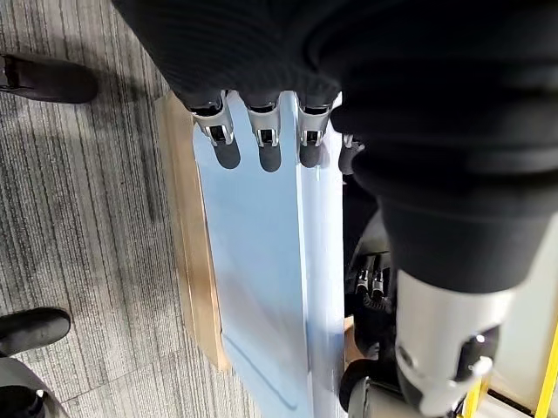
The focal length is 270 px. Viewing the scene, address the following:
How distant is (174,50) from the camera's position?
2.77 inches

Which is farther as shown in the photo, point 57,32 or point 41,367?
point 41,367

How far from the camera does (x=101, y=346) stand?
63.8cm

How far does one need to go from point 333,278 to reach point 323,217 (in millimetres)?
49

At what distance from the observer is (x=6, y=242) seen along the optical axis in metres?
0.523

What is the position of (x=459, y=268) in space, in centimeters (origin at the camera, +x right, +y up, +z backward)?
(3.8, -1.0, -6.0)

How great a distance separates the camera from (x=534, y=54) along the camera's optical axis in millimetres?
39

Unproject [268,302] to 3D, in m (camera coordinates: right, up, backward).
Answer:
(-0.020, -0.092, -0.321)

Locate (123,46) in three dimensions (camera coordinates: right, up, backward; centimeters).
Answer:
(-34.7, 38.2, -58.5)

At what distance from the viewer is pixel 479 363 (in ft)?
0.244

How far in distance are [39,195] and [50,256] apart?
0.413 feet

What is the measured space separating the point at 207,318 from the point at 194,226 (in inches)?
7.79

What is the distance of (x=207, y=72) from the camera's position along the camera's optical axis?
7.6 centimetres

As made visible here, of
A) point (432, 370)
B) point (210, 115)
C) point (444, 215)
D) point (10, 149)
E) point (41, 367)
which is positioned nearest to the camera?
point (444, 215)

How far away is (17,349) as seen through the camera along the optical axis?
51.8cm

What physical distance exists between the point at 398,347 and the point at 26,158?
0.713 meters

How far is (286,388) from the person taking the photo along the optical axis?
0.309 metres

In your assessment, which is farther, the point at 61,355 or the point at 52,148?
the point at 61,355

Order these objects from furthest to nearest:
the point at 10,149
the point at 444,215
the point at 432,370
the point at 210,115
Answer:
the point at 10,149, the point at 210,115, the point at 432,370, the point at 444,215

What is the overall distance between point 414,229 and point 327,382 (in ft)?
0.690

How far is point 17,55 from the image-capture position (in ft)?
1.577

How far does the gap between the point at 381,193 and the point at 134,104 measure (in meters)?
0.707

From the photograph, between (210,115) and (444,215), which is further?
(210,115)
